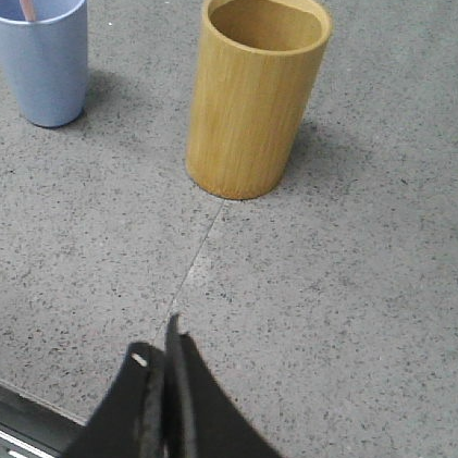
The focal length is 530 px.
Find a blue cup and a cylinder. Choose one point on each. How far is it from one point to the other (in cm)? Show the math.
Blue cup: pixel (42, 53), depth ≈ 39.0 cm
Cylinder: pixel (265, 34), depth ≈ 37.9 cm
Gap in the image plane ≈ 15.9 cm
Depth gap = 39.0 − 37.9 = 1.1 cm
Distance = √(gap in the image plane² + depth gap²) = √(15.9² + 1.1²) = 15.9 cm
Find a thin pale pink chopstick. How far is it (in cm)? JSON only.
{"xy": [28, 15], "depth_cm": 36.3}
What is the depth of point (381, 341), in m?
0.347
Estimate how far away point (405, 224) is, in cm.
40.6
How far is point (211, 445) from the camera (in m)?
0.074
